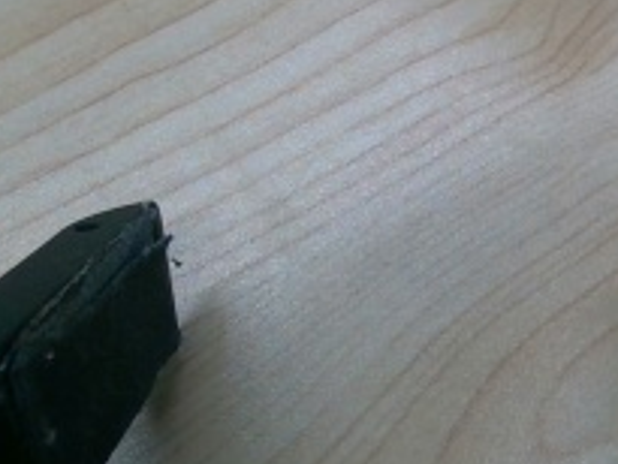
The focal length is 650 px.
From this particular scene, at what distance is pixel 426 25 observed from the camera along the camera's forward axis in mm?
120

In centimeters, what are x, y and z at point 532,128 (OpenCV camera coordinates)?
(3.8, -1.8, 10.8)

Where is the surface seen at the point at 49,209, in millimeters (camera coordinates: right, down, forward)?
(-41, -4, 112)

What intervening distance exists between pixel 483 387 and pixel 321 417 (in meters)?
0.023

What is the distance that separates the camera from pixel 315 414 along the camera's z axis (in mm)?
92

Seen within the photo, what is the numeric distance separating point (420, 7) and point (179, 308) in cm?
7.0

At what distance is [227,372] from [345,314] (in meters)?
0.019

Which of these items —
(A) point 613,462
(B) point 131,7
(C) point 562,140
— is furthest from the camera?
(B) point 131,7

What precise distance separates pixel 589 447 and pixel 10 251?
0.092 metres

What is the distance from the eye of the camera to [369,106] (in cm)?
11.3

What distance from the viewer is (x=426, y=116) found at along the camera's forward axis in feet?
0.365

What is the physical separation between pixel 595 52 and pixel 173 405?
3.66 inches

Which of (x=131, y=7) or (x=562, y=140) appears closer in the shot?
(x=562, y=140)

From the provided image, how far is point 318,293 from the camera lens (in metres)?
0.099

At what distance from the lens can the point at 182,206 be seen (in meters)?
0.109

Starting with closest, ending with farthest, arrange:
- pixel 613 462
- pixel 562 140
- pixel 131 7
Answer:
pixel 613 462
pixel 562 140
pixel 131 7

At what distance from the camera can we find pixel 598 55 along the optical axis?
0.370ft

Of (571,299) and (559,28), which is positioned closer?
(571,299)

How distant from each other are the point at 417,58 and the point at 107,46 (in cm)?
5.7

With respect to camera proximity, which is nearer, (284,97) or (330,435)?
(330,435)

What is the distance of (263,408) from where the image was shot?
0.093 metres

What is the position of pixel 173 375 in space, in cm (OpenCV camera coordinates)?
(-1.9, 2.1, 9.7)

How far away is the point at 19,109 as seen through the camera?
0.398ft
